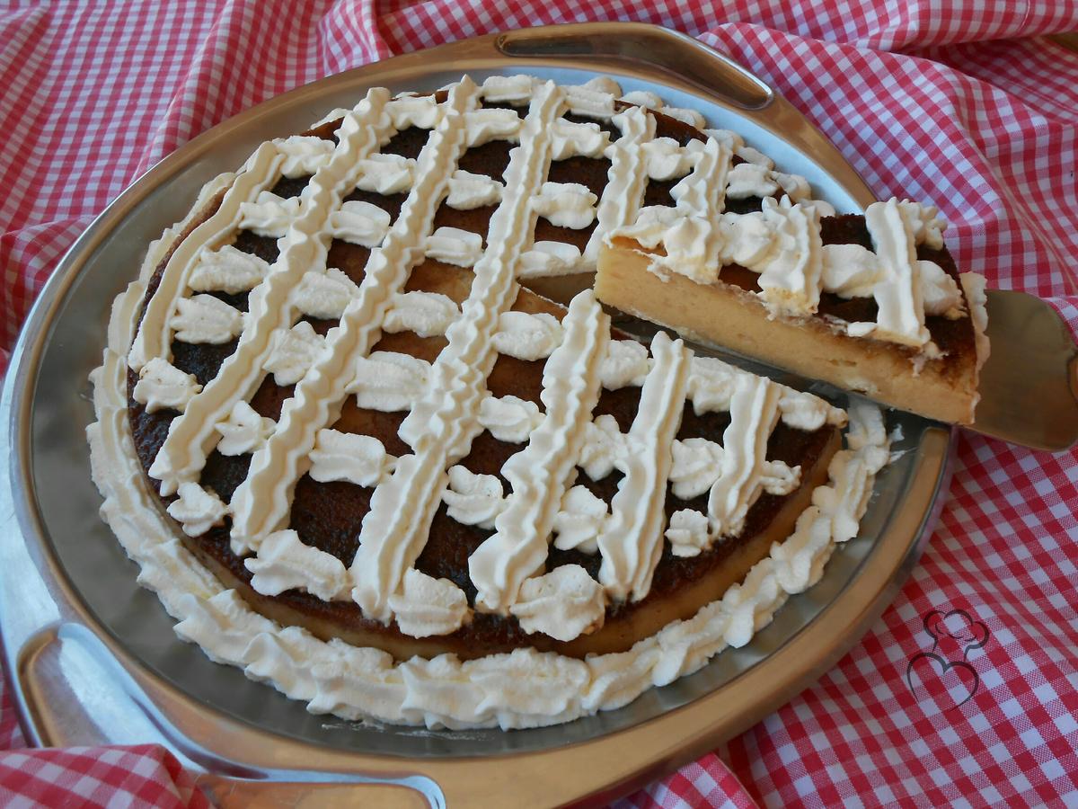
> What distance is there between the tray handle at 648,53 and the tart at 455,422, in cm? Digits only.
25.0
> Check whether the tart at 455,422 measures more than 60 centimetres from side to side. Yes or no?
no
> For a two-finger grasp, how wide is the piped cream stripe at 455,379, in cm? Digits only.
1.8
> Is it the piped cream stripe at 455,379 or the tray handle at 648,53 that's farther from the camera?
tray handle
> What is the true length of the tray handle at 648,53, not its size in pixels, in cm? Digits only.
12.7
